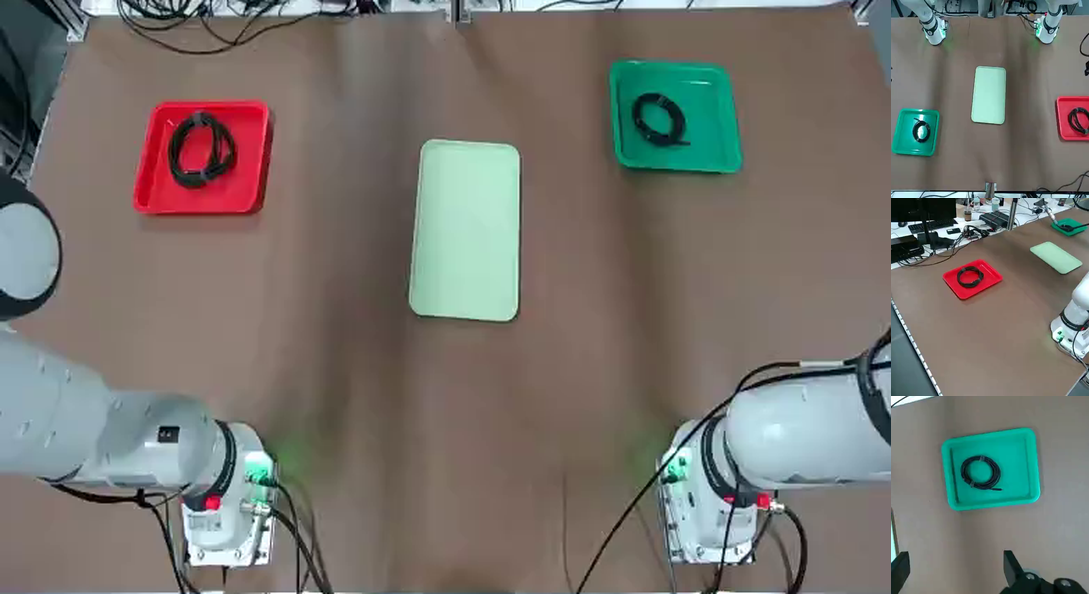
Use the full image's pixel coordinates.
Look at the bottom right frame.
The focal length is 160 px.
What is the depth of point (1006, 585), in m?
0.633
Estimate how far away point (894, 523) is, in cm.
66.0
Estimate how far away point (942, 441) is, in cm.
61.2
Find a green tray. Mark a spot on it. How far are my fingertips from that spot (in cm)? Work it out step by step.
Where the fingertips would meet: at (957, 551), depth ≈ 15.6 cm
Green tray: at (1028, 466), depth ≈ 58.5 cm
Forward = object depth − fingertip depth = 58.5 − 15.6 = 42.9 cm
Right of the fingertips ≈ 23.6 cm
Down from the fingertips ≈ -16.3 cm
Total distance = √(forward² + right² + down²) = √(42.9² + 23.6² + (-16.3)²) = 51.6 cm
